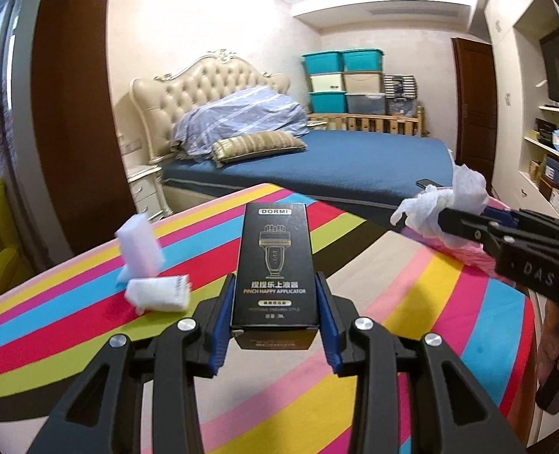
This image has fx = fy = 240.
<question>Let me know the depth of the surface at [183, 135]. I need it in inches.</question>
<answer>Roughly 58.5 in.</answer>
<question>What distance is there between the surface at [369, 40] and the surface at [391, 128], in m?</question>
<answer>approx 1.877 m</answer>
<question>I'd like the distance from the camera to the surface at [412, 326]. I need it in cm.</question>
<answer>The camera is 18.3 cm from the surface at [412, 326].</answer>
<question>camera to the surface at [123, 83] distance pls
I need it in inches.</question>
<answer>It's roughly 52.4 in from the lens.</answer>
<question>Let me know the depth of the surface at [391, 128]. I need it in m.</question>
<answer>Roughly 2.683 m.</answer>
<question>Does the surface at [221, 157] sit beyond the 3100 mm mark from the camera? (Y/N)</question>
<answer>N</answer>
